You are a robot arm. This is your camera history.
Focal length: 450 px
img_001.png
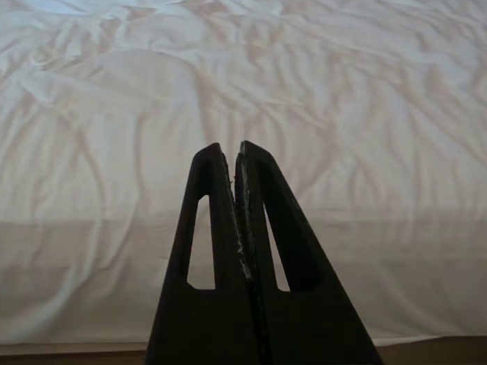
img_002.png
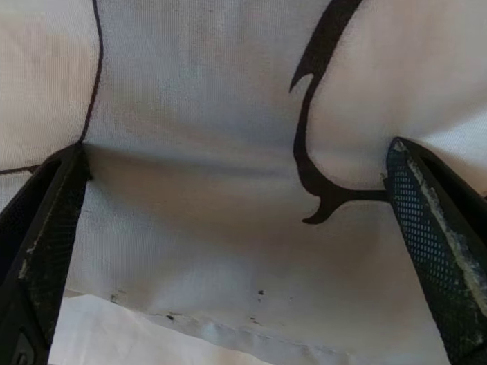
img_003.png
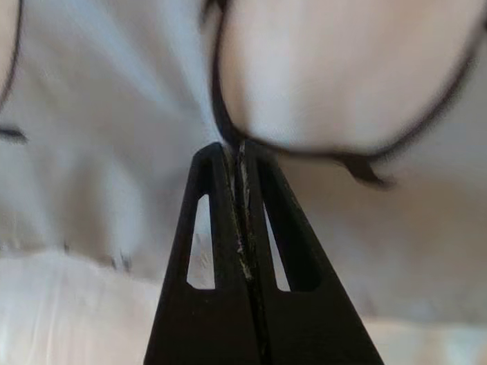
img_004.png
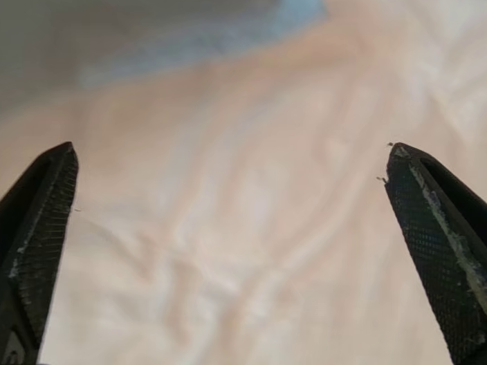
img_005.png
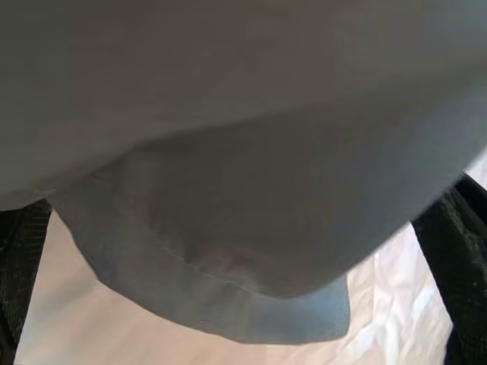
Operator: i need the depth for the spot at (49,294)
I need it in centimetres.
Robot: About 16.9 centimeters.
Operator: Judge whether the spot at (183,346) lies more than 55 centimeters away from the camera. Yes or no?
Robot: No.
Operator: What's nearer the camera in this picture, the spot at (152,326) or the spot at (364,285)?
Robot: The spot at (152,326).
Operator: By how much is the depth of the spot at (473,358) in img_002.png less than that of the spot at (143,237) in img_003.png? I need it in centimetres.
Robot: 6.6 centimeters.
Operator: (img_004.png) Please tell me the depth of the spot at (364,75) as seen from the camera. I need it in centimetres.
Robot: About 29.6 centimeters.
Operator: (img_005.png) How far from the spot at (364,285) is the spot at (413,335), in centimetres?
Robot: About 30.9 centimeters.
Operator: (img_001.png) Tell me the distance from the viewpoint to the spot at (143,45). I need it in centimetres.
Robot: About 66.8 centimeters.
